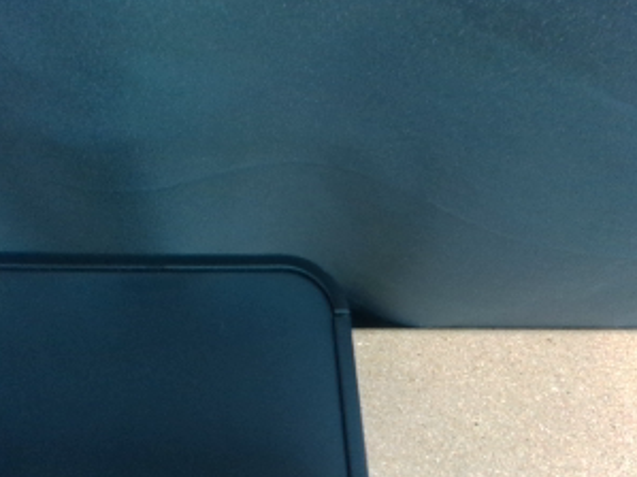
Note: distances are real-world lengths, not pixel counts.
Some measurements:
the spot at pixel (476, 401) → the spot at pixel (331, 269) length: 0.16 metres.
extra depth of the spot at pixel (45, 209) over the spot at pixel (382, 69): 0.08 metres.
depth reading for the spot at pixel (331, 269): 0.46 metres.
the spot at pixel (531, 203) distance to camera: 0.33 metres.
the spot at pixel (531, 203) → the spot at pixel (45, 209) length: 0.25 metres.
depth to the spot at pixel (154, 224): 0.37 metres.
